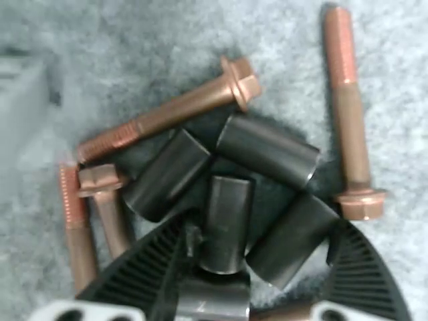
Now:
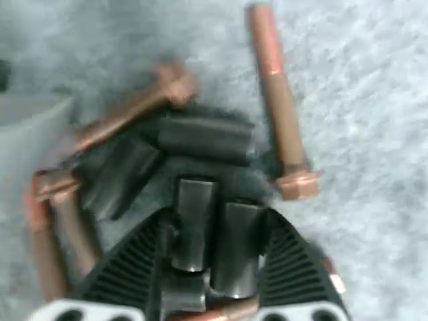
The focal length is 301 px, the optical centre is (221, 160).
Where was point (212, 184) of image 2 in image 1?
moved
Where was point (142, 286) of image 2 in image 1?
on the gripper
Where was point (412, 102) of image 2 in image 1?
out of view
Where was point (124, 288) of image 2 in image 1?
on the gripper
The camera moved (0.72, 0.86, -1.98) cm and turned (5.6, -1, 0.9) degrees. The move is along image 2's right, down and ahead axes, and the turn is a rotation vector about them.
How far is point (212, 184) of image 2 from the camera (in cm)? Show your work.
Same point in image 1: it moved, so can't triangulate
Depth by eye ~ 11.6 cm
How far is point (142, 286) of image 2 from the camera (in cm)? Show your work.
Same point in image 1: it moves with the camera, so can't triangulate
Depth by eye ~ 8.7 cm
